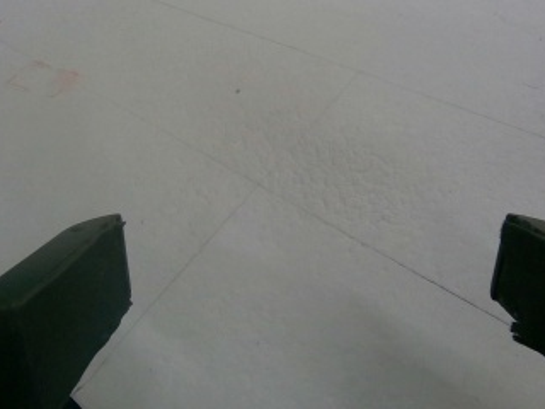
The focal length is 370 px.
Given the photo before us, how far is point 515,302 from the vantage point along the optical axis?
0.284 ft

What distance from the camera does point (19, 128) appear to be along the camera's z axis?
217mm

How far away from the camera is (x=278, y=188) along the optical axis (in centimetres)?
17.6

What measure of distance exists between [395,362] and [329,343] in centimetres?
2.4

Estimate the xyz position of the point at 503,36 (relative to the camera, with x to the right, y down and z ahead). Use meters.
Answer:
(0.137, -0.100, 0.217)

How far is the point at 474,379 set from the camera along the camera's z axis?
126 millimetres

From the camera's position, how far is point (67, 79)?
23.7cm

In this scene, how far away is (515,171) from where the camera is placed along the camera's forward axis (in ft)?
0.548

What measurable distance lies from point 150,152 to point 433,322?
0.509ft

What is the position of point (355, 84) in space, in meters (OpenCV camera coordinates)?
(0.047, -0.068, 0.208)

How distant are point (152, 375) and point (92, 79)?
0.612 feet

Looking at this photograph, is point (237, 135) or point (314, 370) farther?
point (237, 135)

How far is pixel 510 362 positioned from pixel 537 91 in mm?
142

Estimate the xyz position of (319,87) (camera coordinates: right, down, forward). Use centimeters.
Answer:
(2.7, -6.6, 21.0)

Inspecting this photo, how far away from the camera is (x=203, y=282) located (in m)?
0.155

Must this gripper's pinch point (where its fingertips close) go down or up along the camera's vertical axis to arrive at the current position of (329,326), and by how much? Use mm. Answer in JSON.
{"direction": "down", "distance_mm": 40}

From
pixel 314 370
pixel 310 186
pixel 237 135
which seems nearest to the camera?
pixel 314 370

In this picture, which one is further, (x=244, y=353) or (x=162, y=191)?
(x=162, y=191)

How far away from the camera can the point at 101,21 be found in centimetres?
27.2

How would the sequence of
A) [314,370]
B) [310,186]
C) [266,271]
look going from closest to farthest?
[314,370], [266,271], [310,186]

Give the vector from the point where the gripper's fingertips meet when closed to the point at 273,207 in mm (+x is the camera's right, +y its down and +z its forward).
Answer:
(-9, -5, 58)

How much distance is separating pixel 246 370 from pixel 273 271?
0.039 m

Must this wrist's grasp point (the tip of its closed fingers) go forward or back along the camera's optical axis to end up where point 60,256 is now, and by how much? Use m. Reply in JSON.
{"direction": "back", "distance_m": 0.045}

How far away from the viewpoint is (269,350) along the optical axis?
0.138 metres

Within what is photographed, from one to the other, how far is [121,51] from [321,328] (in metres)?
0.219

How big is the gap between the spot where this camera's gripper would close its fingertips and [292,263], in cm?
4.7

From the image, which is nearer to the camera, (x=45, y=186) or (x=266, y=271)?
(x=266, y=271)
